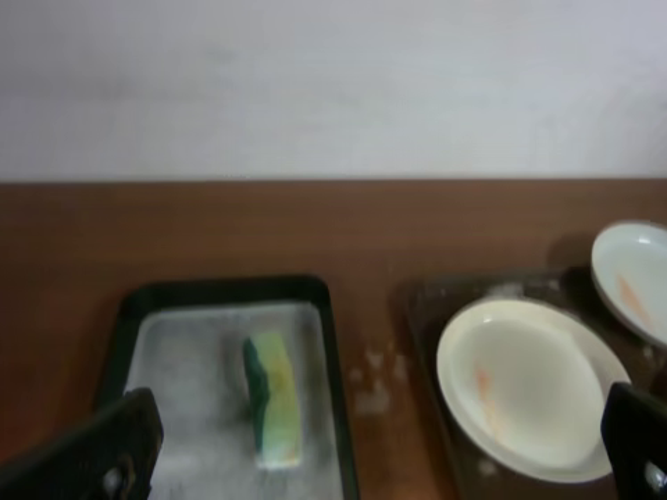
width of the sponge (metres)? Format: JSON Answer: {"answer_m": 0.036}
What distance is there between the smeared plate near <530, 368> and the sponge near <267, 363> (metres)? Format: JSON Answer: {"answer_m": 0.253}
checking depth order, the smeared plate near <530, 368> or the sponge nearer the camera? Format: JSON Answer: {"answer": "sponge"}
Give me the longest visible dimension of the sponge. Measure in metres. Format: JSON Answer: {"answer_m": 0.106}
